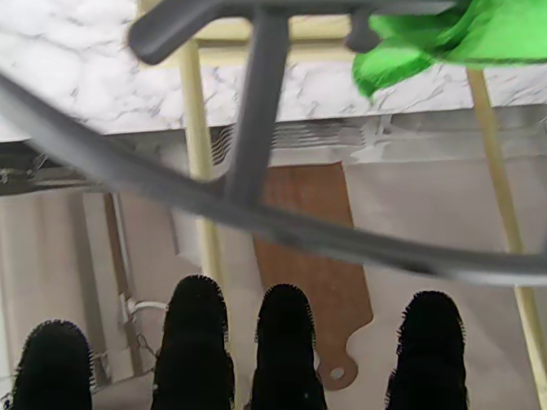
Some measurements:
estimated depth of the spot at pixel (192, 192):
108 mm
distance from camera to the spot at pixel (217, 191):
110 mm
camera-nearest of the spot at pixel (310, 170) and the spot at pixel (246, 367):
the spot at pixel (246, 367)
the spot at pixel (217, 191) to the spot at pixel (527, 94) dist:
772 mm
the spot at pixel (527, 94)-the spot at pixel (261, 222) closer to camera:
the spot at pixel (261, 222)
